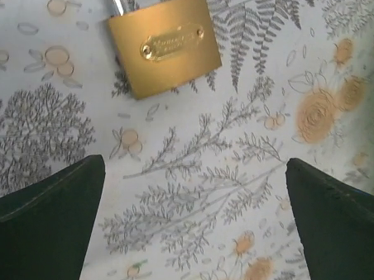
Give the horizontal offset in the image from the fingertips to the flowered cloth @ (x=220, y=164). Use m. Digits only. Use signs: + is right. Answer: 0.018
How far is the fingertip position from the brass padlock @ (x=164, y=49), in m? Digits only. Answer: 0.066
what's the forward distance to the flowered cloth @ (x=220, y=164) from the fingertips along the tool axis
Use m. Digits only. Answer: 0.044
